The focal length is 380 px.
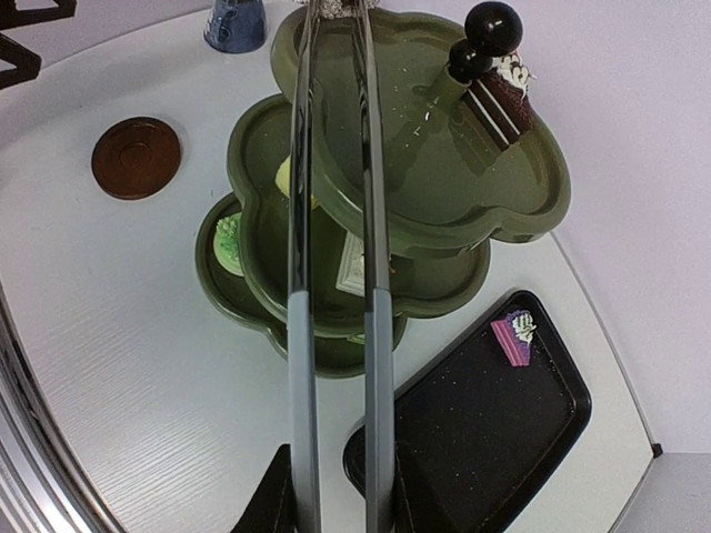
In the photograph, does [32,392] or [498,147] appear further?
[32,392]

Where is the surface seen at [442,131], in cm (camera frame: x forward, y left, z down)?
(20.7, -5.5, -7.8)

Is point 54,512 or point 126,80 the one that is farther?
point 126,80

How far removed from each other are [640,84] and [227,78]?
54.9cm

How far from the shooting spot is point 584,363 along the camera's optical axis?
1.698 feet

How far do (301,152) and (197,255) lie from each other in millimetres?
309

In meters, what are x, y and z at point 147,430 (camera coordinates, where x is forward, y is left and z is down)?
(0.320, 0.199, 0.162)

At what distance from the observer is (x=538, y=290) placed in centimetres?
52.1

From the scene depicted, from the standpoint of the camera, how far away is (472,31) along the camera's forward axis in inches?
6.01

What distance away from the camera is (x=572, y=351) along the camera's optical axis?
51.4 centimetres

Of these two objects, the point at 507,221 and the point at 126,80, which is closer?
the point at 507,221

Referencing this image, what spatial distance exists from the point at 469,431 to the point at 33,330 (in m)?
0.51

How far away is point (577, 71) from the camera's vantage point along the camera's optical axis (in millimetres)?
414

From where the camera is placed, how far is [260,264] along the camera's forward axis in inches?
10.11

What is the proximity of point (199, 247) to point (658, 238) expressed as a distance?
1.991ft

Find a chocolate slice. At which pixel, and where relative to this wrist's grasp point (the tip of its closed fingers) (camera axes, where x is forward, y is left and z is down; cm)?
(500, 106), offset (10.9, -9.2, -14.9)

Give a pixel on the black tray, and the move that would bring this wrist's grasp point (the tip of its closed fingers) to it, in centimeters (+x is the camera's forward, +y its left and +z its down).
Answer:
(478, 444), offset (32.9, -16.3, 16.9)

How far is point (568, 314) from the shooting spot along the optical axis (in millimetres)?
530

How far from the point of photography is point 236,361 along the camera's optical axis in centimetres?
36.9
